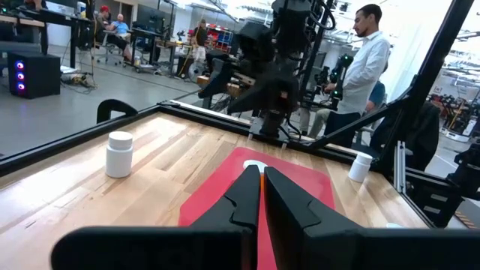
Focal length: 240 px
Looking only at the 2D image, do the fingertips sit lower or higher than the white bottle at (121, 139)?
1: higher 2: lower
2: lower
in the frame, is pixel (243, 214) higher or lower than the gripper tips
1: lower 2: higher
1: lower
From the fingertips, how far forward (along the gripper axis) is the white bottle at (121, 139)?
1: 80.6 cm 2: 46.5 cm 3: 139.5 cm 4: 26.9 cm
4: 26.9 cm
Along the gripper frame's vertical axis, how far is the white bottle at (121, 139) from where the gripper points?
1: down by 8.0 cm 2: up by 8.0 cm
1: down by 8.0 cm
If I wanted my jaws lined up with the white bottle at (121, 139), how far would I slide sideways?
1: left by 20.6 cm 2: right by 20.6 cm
1: left by 20.6 cm
